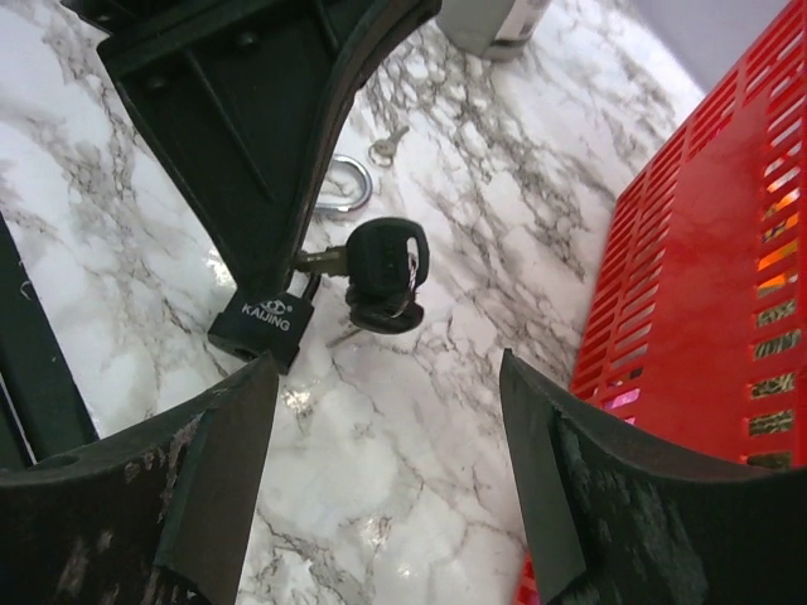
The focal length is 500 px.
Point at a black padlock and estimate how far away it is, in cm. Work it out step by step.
Location: (247, 330)
Endpoints: (231, 298), (306, 326)
Apparent span = sqrt((306 - 231)**2 + (326 - 298)**2) = 80 px
Real span ~ 5.2 cm
Distance from the camera = focal length * real span / apparent span = 500 * 5.2 / 80 = 32.5 cm
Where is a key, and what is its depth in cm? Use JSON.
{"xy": [382, 150], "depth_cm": 42.7}
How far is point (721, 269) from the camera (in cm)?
24.8
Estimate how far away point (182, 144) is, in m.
0.151
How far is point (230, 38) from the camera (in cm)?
13.8
